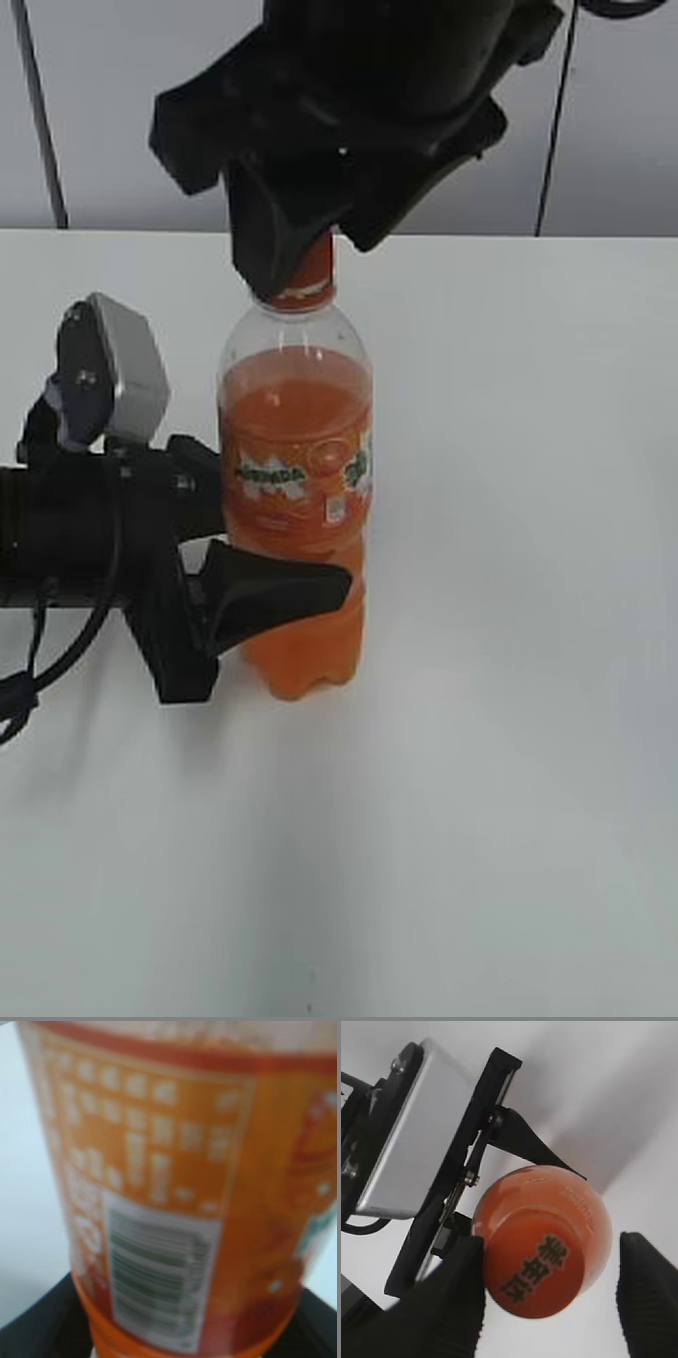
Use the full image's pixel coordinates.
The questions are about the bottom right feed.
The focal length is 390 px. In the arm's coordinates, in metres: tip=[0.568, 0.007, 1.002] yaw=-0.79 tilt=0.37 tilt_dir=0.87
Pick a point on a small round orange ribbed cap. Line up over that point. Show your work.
Small round orange ribbed cap: pixel (540, 1241)
Going straight down, the gripper lands at: (552, 1265)
Error right in the picture ≈ -0.004 m
Error up in the picture ≈ 0.011 m
Picture right, in the arm's axes = (cos(yaw), sin(yaw)) = (cos(-0.79), sin(-0.79)) = (0.704, -0.710)
Picture up, in the arm's axes = (-sin(yaw), cos(yaw)) = (0.710, 0.704)
Move = error right × picture right + error up × picture up = -0.004 × (0.704, -0.710) + 0.011 × (0.710, 0.704) = (0.005, 0.011) m
New position = tip + move = (0.568, 0.007) + (0.005, 0.011) = (0.573, 0.018) m
Distance to move = √(0.005² + 0.011²) = 0.012 m
Lined up to begin with (within 0.02 m)? 0.012 < 0.02, so yes
